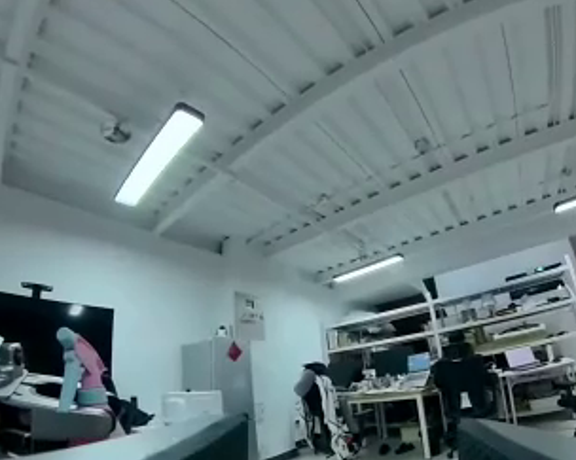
Does point [332, 52] lie beyond 300 centimeters of the camera?
[A] No
[B] Yes
A
In terms of distance from the camera, does point [154, 110] exceed point [334, 220]?
[A] Yes
[B] No
B
What is the true 3D distance from point [334, 220] to point [154, 110]?
[A] 322 centimeters
[B] 206 centimeters
B
How far is point [334, 442] from me, looking through this camera?
[A] 334 centimeters
[B] 188 centimeters
B
Guess how far point [241, 233] is from the lens.
[A] 53 centimeters
[B] 363 centimeters
[C] 192 centimeters
[D] 101 centimeters
B
What's the distance from my viewpoint to point [404, 426]?
[A] 268 centimeters
[B] 156 centimeters
A
